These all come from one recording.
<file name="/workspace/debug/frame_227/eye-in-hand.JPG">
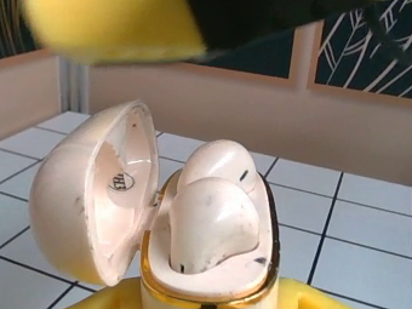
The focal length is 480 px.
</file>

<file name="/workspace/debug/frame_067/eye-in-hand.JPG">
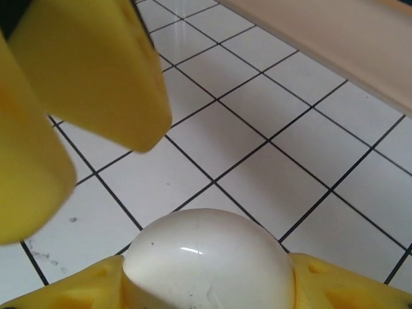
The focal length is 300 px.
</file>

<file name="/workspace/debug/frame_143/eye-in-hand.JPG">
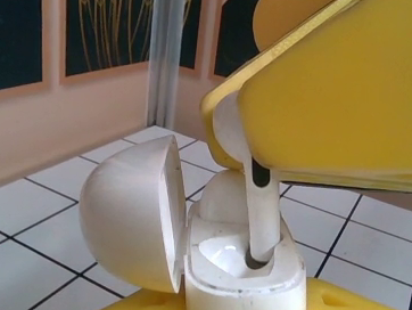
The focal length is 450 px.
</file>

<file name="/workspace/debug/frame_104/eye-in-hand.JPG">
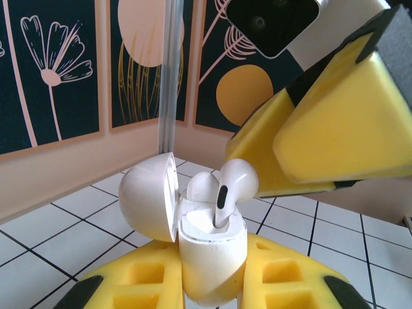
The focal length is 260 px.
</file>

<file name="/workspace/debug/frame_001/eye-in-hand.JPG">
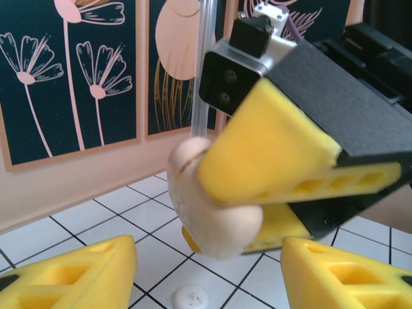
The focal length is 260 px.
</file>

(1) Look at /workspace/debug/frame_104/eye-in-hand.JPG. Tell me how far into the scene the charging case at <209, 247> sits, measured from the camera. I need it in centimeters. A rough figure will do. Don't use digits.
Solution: seven centimetres
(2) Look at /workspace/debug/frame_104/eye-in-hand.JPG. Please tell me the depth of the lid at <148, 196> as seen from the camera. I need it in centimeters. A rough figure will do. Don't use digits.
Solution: eight centimetres
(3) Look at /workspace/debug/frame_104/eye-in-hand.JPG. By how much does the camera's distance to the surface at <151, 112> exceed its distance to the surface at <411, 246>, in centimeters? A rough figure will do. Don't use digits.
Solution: thirty centimetres
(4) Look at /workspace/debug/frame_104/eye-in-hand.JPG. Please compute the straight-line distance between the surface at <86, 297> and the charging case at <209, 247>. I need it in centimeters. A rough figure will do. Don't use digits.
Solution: three centimetres
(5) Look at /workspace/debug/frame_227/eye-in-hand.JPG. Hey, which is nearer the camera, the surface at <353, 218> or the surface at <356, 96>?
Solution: the surface at <353, 218>
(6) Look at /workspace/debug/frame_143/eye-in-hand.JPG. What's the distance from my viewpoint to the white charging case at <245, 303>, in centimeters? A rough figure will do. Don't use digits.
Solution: seven centimetres
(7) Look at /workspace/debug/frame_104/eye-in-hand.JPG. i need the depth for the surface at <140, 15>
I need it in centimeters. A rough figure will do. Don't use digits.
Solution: sixty-eight centimetres
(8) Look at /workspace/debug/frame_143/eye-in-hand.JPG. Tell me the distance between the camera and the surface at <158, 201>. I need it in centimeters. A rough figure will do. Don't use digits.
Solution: seven centimetres
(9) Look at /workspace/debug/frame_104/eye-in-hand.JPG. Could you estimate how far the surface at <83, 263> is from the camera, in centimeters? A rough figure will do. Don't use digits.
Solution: thirty-nine centimetres
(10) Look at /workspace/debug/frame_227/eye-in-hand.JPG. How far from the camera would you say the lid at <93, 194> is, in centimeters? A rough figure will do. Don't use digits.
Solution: seven centimetres
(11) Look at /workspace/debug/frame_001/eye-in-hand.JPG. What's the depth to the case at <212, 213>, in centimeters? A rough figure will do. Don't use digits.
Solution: nine centimetres
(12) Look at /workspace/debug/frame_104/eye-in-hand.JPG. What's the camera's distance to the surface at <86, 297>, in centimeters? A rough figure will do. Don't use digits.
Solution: six centimetres
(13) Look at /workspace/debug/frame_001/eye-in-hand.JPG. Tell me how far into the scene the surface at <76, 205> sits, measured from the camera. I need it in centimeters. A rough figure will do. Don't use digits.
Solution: fifty-eight centimetres
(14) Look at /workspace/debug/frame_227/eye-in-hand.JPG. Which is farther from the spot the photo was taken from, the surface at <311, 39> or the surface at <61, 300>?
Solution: the surface at <311, 39>
